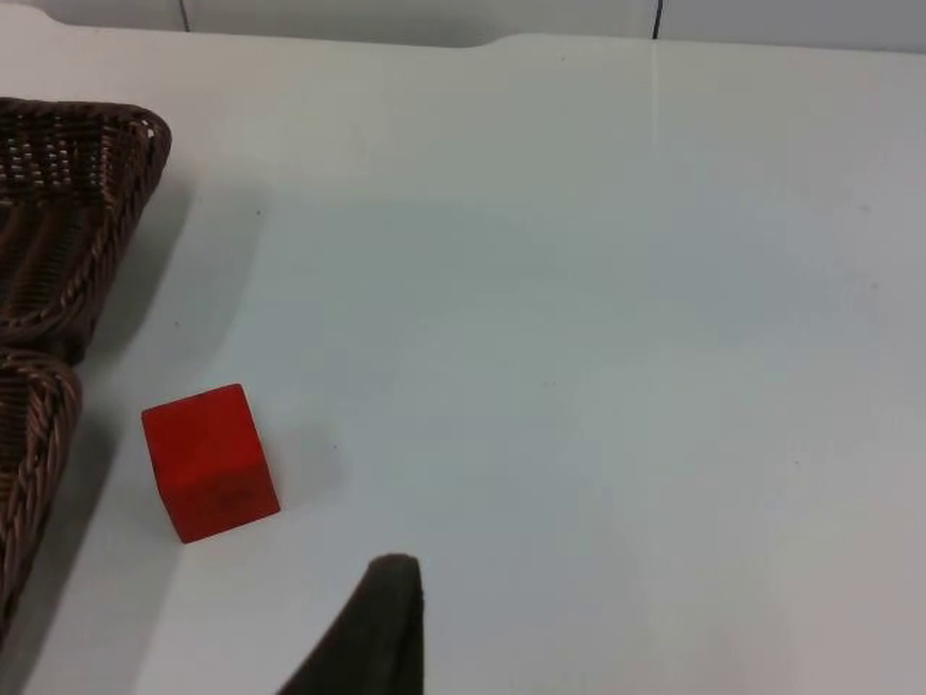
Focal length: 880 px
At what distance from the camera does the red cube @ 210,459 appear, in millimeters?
Its depth is about 398 millimeters.
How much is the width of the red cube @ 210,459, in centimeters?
I'd say 4.8 centimeters.
